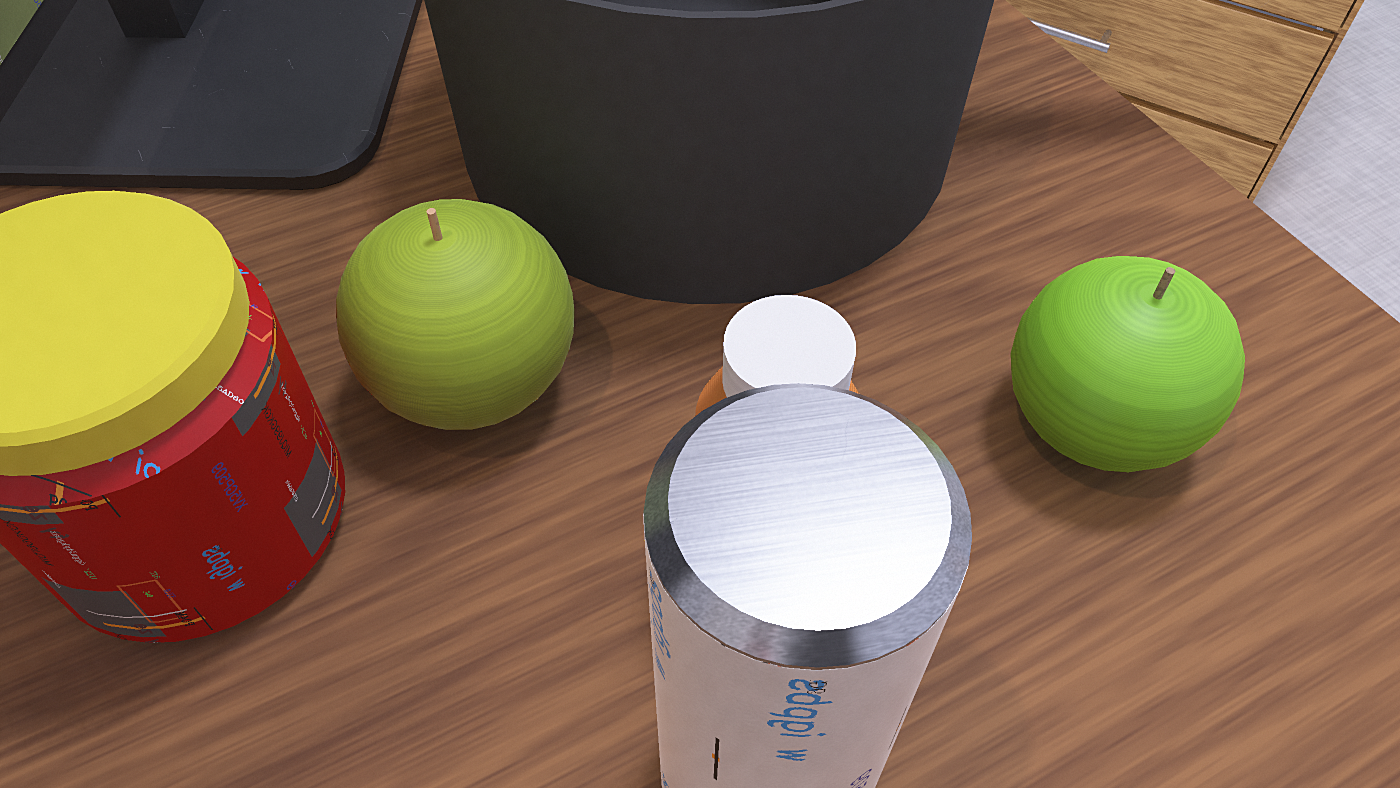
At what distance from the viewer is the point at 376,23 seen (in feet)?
1.506

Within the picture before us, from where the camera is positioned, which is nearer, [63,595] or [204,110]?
[63,595]

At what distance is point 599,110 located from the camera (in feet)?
1.035

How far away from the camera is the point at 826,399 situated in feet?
0.604

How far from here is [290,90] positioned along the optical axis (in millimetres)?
431

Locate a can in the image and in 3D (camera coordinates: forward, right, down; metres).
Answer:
[796, 586], at (0.163, 0.015, 0.029)

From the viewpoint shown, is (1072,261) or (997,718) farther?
(1072,261)

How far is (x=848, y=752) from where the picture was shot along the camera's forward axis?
0.634 ft

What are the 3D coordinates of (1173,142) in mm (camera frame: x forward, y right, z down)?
(431, 189, -100)

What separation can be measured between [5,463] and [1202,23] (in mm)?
1287

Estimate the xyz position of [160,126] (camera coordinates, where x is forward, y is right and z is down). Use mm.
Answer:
(418, -208, -103)

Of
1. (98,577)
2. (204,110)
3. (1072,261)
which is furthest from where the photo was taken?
(204,110)

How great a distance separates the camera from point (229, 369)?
0.834 ft

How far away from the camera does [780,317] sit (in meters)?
0.250

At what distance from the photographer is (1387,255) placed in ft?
4.520

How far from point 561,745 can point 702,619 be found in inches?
5.44

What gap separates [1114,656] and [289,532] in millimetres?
228

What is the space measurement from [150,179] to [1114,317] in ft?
1.124
